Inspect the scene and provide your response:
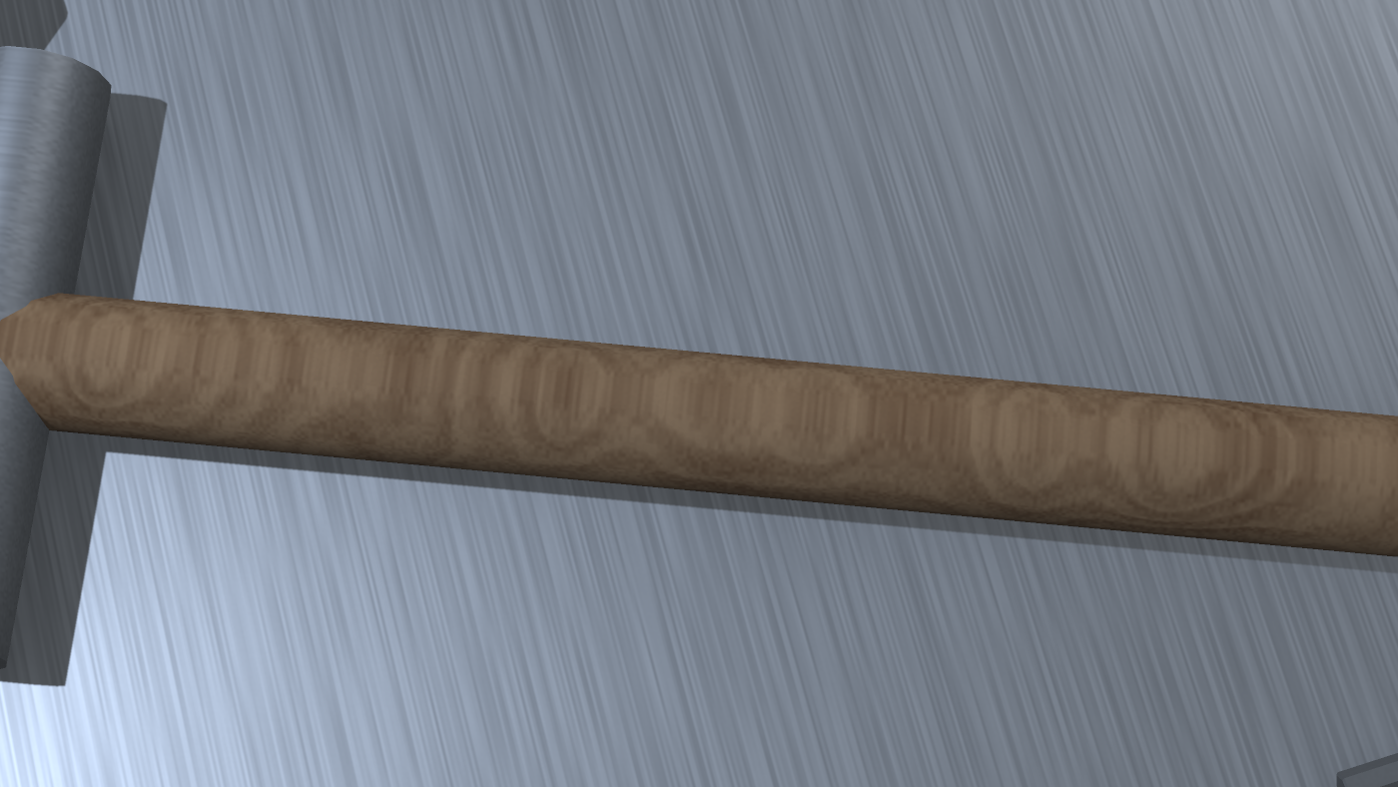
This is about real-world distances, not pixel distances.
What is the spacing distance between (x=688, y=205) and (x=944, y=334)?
0.054m

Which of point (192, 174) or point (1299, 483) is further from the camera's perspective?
point (192, 174)

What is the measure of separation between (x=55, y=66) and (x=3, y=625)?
103 millimetres

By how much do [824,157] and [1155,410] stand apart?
84 millimetres

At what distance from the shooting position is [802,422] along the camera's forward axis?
0.476 m

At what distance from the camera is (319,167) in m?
0.519

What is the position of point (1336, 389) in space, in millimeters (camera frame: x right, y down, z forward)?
(117, -1, 504)

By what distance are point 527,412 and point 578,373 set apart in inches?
0.45

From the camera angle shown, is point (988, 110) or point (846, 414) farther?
point (988, 110)

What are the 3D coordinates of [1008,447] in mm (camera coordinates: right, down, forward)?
(53, 9, 474)

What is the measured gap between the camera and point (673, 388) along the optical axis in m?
0.478

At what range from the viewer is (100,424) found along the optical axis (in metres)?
0.486

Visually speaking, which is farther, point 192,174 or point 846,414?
point 192,174

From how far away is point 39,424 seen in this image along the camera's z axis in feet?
1.594

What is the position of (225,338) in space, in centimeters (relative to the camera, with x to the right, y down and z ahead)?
(-8.3, -1.0, 48.2)

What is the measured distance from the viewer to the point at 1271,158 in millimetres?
518

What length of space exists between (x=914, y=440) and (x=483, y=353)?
77 mm

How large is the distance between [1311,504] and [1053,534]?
0.048 metres

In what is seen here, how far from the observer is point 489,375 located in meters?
0.479

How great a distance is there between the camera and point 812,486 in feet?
1.575

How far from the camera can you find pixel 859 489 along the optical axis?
47.9 cm
